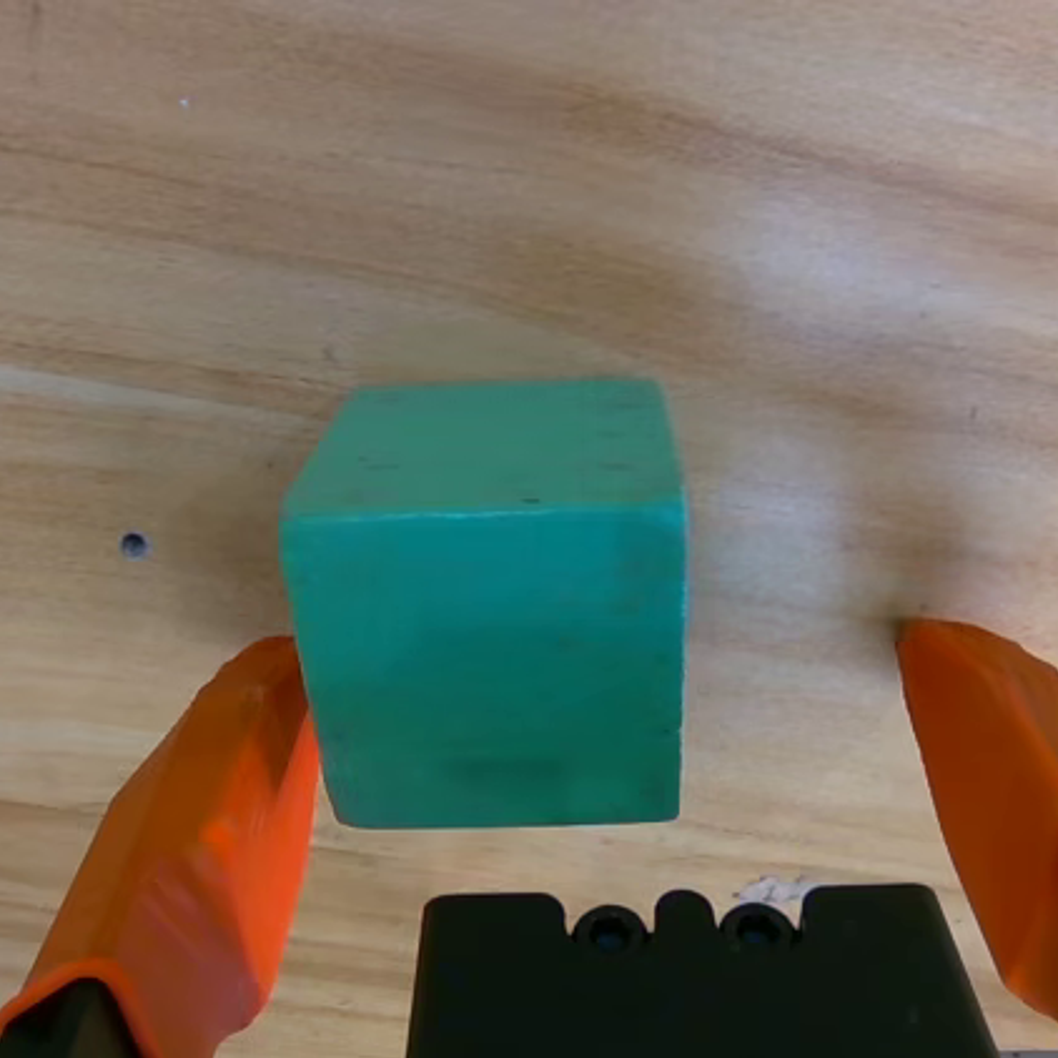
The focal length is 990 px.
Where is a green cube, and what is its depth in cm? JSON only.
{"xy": [490, 600], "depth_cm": 9.9}
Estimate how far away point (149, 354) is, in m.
0.128
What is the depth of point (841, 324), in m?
0.125
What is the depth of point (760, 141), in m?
0.114
